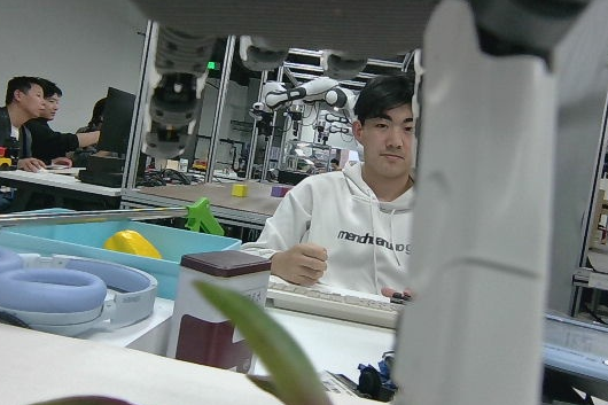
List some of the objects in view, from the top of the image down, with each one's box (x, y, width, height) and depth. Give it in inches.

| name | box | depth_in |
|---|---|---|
| green plastic clamp | [186, 197, 39, 38] | 41.3 |
| yellow object | [103, 229, 59, 30] | 30.7 |
| white keyboard | [267, 280, 141, 48] | 33.1 |

